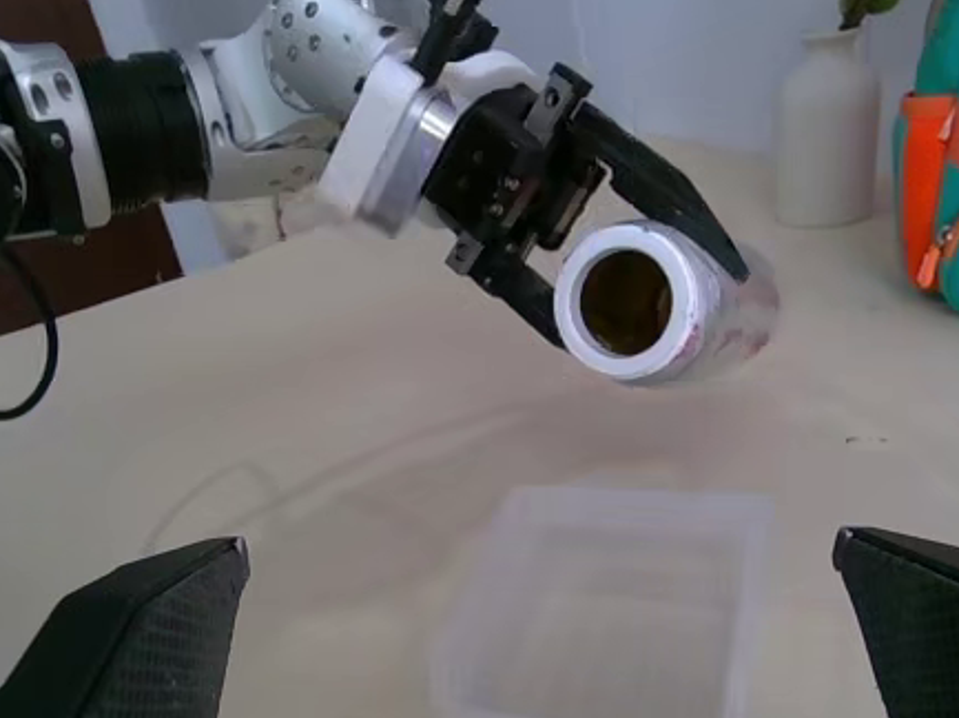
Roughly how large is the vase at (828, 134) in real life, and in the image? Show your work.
Physical span: about 13.3 cm
Edges: (828, 34), (828, 224)
Span in the image = 224 - 34 = 190 px
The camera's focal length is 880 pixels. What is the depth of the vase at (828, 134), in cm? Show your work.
Depth = focal length * physical span / span in the image = 880 * 13.3 / 190 = 61.6 cm
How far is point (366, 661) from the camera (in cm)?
34.9
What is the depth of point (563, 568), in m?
0.377
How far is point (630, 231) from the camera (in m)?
0.270
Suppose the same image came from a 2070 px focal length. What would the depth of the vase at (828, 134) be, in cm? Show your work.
Depth = focal length * physical span / span in the image = 2070 * 13.3 / 190 = 144.9 cm
